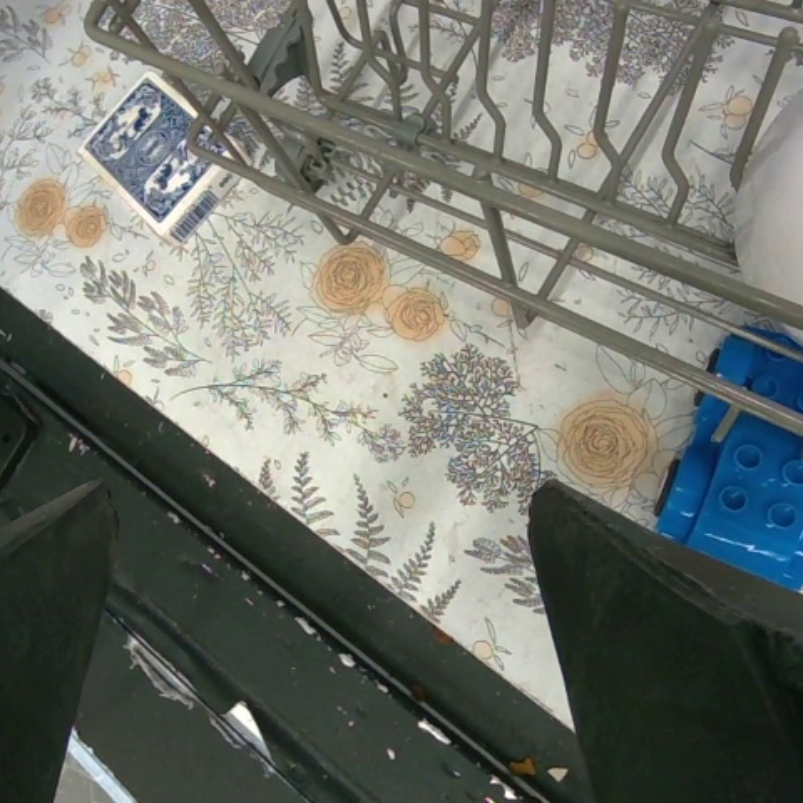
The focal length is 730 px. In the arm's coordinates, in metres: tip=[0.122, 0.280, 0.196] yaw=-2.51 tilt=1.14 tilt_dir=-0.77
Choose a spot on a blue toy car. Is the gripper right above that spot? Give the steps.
Blue toy car: at (748, 506)
Going straight down, the gripper lands at: (476, 544)
Offset right in the picture ≈ 0.103 m
Offset up in the picture ≈ 0.009 m
Picture right, in the arm's axes = (cos(yaw), sin(yaw)) = (cos(-2.51), sin(-2.51)) = (-0.807, -0.590)
Picture up, in the arm's axes = (-sin(yaw), cos(yaw)) = (0.590, -0.807)
Move = offset right · picture right + offset up · picture up = 0.103 · (-0.807, -0.590) + 0.009 · (0.590, -0.807) = (-0.078, -0.068) m
Goal = tip + move = (0.122, 0.280) + (-0.078, -0.068) = (0.044, 0.212) m
Distance to move = √((-0.078)² + (-0.068)²) = 0.103 m
Lined up (within 0.02 m)? 0.103 ≥ 0.02, so no
